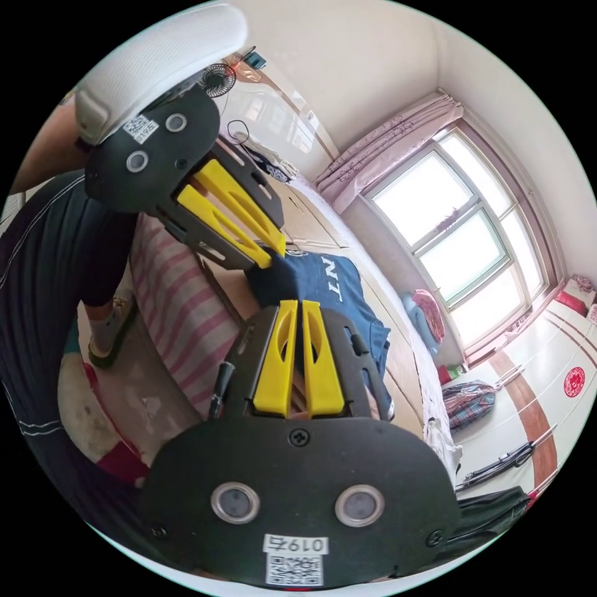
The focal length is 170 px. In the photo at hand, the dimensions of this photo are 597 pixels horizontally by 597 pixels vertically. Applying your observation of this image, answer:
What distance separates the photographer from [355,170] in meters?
5.647

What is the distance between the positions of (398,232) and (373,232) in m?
1.104

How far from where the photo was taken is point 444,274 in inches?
207.19

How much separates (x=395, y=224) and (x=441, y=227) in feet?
6.397

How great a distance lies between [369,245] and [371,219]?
1085 millimetres

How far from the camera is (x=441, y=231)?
16.316ft

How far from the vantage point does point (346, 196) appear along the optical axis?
609.5cm

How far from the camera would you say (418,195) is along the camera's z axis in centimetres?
505.0

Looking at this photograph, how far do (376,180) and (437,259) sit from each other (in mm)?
4182

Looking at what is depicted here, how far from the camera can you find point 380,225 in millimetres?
6175

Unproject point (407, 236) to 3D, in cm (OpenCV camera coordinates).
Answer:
(449.1, -303.5, 599.9)

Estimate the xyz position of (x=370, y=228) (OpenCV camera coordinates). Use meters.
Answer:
(2.970, -3.340, 6.380)

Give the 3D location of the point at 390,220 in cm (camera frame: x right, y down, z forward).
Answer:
(389.7, -377.2, 622.1)

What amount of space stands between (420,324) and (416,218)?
166.42 inches

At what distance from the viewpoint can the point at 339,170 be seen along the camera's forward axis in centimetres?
572.8

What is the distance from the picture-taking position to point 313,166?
538.9 cm

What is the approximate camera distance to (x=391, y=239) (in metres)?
6.135

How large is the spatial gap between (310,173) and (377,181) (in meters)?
2.925
